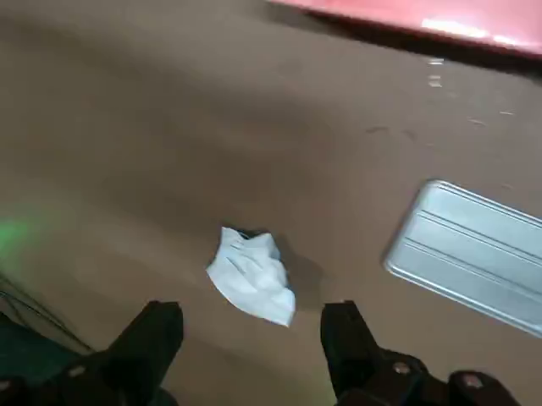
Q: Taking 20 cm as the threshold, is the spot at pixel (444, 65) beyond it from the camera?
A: yes
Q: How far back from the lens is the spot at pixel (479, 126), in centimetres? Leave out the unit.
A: 38.0
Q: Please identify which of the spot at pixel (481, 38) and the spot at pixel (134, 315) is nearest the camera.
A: spot at pixel (481, 38)
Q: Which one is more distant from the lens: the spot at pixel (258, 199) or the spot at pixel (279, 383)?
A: spot at pixel (279, 383)
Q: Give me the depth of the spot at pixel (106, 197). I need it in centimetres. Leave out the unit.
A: 58.4
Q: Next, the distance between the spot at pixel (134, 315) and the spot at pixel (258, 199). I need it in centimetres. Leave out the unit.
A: 38.7
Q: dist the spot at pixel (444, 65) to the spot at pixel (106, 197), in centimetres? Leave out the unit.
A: 55.8
